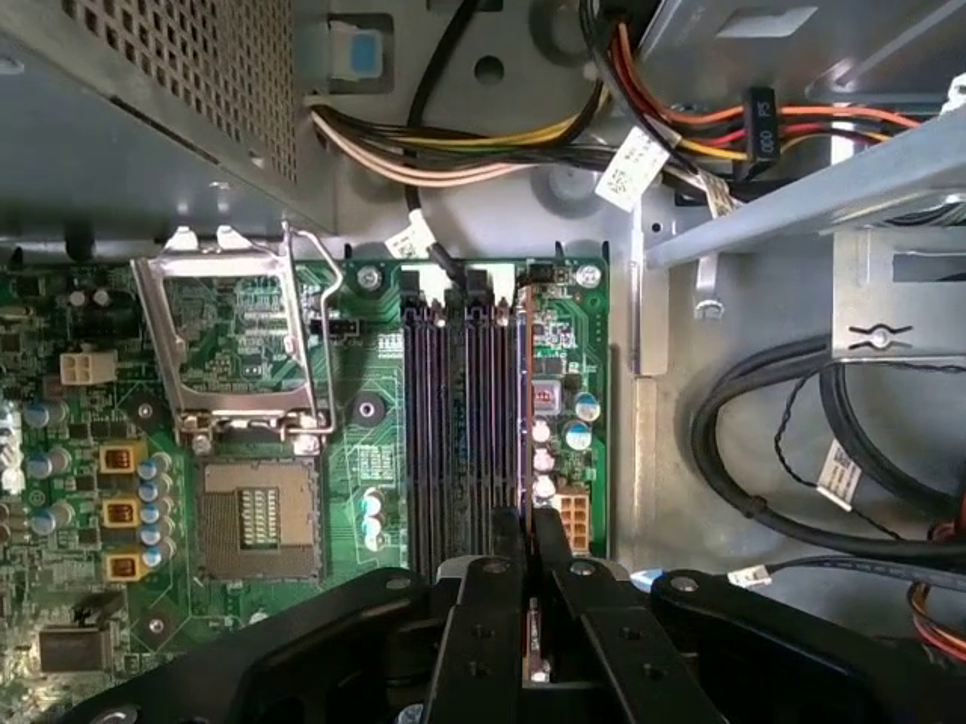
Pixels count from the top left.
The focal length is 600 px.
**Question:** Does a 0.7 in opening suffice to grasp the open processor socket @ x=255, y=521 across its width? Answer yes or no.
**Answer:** no

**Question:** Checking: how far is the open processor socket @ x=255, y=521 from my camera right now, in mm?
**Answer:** about 201 mm

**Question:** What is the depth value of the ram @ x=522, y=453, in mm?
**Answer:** about 190 mm

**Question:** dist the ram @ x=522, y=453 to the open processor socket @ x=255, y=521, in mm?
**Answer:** about 93 mm

